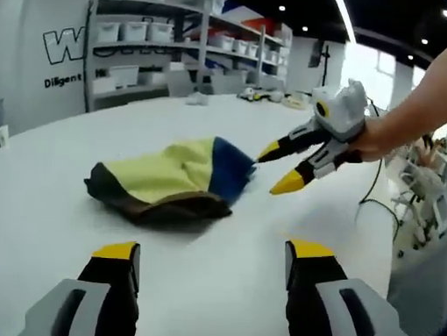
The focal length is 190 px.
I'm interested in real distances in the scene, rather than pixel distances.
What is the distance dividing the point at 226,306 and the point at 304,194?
0.274 metres

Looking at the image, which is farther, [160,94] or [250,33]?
[250,33]

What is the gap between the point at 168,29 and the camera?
1721 millimetres

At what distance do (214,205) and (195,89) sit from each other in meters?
2.392

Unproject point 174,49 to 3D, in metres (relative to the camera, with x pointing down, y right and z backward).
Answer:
(-1.882, -0.771, -2.459)

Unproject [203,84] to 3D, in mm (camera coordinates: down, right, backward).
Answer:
(-1180, -271, -2448)

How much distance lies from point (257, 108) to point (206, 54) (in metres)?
2.632

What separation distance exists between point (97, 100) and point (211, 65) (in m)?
2.230

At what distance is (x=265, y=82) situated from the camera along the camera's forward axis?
11.829 ft

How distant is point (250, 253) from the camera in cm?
23.2

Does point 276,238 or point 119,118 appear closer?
point 276,238

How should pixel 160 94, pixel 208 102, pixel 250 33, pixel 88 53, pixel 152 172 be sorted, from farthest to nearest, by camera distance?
pixel 250 33 > pixel 160 94 > pixel 88 53 > pixel 208 102 > pixel 152 172

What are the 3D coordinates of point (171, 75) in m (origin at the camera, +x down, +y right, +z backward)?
(-1.121, -0.629, -2.012)

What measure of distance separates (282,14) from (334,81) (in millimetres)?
2565

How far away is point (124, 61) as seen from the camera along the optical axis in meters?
2.006

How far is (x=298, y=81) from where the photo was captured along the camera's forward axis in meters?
4.735

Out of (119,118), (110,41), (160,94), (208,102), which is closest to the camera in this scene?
(119,118)

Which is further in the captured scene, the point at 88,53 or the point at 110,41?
the point at 110,41

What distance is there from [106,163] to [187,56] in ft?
10.006

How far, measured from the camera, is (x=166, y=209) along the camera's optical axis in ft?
0.816

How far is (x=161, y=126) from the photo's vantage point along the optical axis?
0.616 m

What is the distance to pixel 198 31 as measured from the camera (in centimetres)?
242.8

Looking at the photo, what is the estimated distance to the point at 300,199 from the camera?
346 millimetres
